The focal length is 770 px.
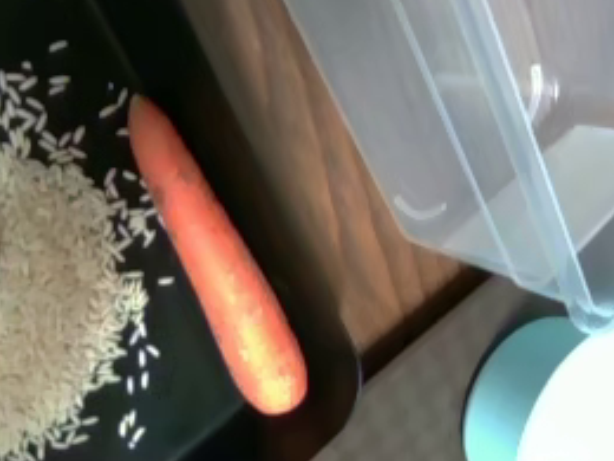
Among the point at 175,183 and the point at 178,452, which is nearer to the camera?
the point at 175,183

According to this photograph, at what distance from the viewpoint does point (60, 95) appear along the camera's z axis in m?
0.251

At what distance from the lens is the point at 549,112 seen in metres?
0.391

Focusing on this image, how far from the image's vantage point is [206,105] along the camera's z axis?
0.256 metres

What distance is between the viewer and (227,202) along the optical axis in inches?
10.97

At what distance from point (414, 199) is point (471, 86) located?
8.7 centimetres

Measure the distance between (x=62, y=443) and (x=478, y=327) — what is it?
8.63 inches

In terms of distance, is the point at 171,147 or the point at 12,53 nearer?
the point at 12,53

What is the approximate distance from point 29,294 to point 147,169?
0.196 feet

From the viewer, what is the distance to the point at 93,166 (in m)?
0.262

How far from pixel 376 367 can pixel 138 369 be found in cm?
12.6

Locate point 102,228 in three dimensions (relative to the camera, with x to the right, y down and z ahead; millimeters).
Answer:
(-73, -1, 267)

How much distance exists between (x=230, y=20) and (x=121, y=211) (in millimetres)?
80

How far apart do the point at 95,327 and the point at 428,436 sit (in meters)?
0.199

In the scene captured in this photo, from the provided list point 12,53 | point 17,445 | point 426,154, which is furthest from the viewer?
point 426,154

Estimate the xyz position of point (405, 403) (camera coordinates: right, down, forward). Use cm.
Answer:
(4.6, 8.5, 38.2)

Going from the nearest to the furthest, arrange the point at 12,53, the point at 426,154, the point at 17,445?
the point at 12,53
the point at 17,445
the point at 426,154

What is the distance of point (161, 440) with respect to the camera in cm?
30.3

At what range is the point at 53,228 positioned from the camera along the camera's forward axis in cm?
25.6

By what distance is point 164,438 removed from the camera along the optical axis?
11.93 inches

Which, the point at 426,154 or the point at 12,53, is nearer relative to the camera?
the point at 12,53

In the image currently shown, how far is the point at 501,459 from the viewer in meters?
0.382

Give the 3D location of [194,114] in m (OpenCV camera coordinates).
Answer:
(-0.039, -0.039, 0.261)
